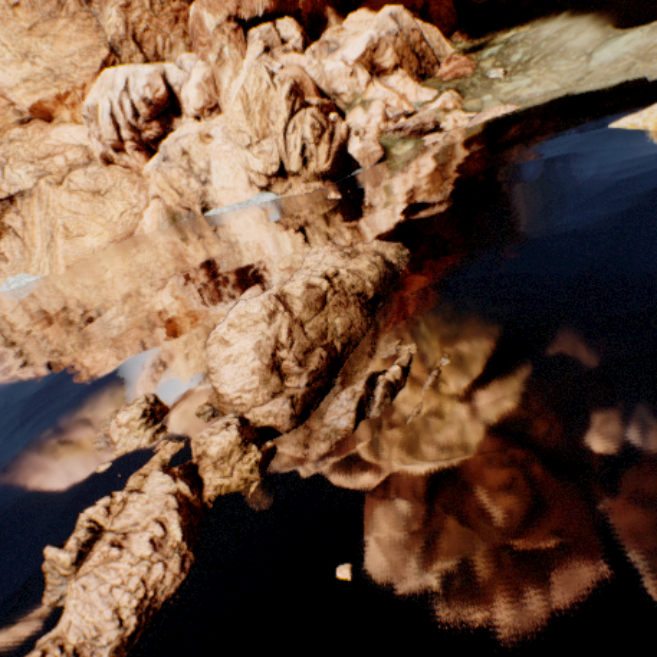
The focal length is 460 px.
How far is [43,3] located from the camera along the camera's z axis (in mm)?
41618

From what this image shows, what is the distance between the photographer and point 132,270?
30497mm

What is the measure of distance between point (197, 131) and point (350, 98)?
12.3 m

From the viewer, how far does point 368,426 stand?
34.3ft

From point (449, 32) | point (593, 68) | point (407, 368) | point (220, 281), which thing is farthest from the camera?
point (449, 32)

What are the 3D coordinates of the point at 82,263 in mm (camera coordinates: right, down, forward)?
(-22374, -5854, 39709)

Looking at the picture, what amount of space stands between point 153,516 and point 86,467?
16.2 feet

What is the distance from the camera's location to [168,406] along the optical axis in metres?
14.0

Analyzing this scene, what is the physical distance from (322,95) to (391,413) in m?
31.7

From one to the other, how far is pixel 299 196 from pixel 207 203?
33.5ft

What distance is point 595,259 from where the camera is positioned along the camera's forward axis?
42.4 feet

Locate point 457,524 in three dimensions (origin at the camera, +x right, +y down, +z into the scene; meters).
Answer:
(2.09, 3.21, 7.90)

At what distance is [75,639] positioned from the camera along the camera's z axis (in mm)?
7670

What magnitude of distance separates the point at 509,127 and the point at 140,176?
3507 cm

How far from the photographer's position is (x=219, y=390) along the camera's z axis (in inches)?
466

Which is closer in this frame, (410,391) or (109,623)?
(109,623)

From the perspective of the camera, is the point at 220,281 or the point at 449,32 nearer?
the point at 220,281

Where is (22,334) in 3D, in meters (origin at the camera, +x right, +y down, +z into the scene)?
(-19.27, 0.38, 27.25)

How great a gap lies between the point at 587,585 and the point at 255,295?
14.9 metres

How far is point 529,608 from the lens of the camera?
6607mm

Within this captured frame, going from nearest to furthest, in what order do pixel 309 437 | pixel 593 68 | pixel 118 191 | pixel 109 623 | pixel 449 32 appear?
pixel 109 623 < pixel 309 437 < pixel 593 68 < pixel 449 32 < pixel 118 191

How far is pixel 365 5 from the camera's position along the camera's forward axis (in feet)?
129
